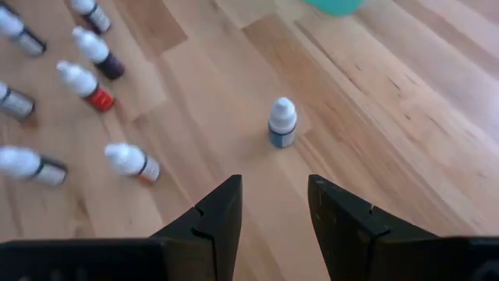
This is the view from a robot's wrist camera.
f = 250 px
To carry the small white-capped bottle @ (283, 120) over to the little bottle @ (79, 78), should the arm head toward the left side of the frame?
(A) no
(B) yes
B
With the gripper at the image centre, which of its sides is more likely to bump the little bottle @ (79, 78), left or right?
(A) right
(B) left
B
